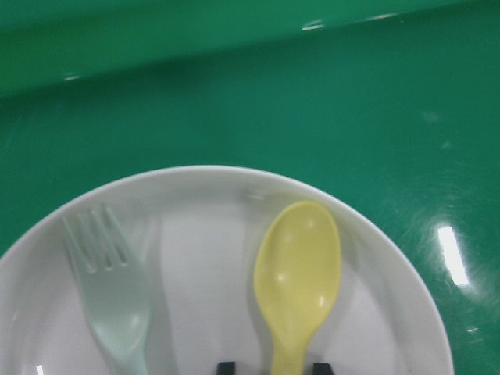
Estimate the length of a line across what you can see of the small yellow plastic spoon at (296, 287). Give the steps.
Physical size: about 3.4 cm
Endpoints: (253, 287), (339, 287)
Apparent size = 339 - 253 = 86 px
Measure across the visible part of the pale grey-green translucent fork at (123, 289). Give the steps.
Physical size: about 2.7 cm
Endpoints: (81, 301), (147, 283)
Apparent size = sqrt((147 - 81)^2 + (301 - 283)^2) = 68 px
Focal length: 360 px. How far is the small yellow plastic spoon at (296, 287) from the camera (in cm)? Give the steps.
Distance = focal length * physical size / apparent size = 360 * 3.4 / 86 = 14.2 cm
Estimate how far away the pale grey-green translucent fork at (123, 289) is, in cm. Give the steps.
Distance = focal length * physical size / apparent size = 360 * 2.7 / 68 = 14.3 cm
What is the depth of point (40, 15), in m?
0.12
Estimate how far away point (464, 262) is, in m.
0.17
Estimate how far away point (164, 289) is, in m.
0.15
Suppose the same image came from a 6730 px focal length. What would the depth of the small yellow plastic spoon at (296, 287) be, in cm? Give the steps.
Distance = focal length * physical size / apparent size = 6730 * 3.4 / 86 = 266.1 cm
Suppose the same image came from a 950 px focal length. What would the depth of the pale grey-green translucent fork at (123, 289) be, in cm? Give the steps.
Distance = focal length * physical size / apparent size = 950 * 2.7 / 68 = 37.7 cm
